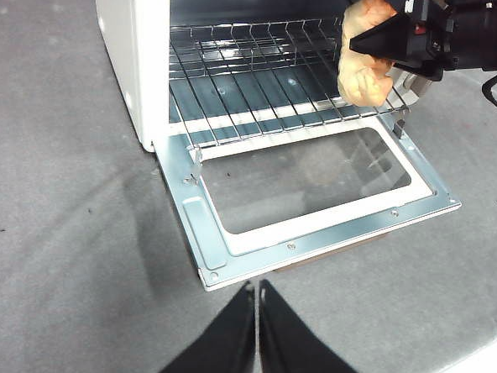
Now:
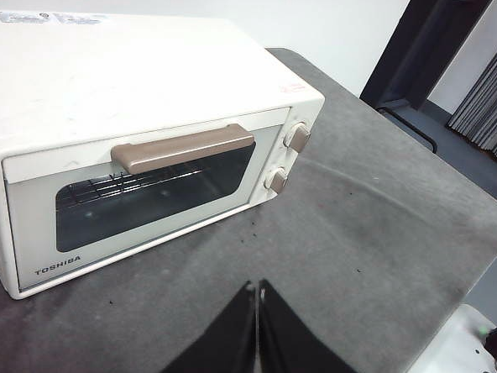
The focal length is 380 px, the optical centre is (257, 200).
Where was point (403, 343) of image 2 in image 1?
out of view
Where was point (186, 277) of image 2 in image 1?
[301, 168]
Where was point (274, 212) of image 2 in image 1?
[406, 122]
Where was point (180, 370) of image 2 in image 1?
on the gripper
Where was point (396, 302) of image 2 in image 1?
out of view
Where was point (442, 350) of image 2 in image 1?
out of view
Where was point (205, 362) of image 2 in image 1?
on the gripper
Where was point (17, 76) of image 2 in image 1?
out of view
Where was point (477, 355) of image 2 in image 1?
out of view
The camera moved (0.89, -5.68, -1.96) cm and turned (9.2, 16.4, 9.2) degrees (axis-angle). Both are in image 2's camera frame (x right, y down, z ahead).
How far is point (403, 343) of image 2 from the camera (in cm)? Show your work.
In image 1: out of view, so can't triangulate
Depth by eye ≈ 50.3 cm
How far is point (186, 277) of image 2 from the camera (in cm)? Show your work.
In image 1: (301, 168)
Lens distortion: small
Corrected for the turn = (301, 168) rotated by (-9.2, -16.4, -9.2) degrees = (191, 231)
Shift in y = 231 - 277 = -46 px
Pixels from centre = 231 - 200 = 31 px
Depth = (focal length * move down - pixels from centre * move ahead) / shift = (380 * (-5.68) - 31 * (-1.96)) / (-46) = (-2158.4 - (-60.76)) / (-46) = -2097.64 / (-46) = 45.6 cm
